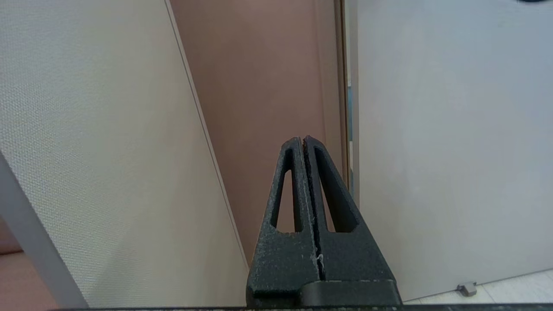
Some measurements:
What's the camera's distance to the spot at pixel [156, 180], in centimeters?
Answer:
32.0 cm.
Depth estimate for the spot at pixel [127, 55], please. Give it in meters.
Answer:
0.299 m from the camera.
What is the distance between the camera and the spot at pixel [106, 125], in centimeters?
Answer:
24.4 cm from the camera.
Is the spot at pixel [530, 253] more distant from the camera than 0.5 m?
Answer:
yes
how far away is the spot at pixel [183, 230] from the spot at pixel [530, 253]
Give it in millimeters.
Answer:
It's about 911 mm.
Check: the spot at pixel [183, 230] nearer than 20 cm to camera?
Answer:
no
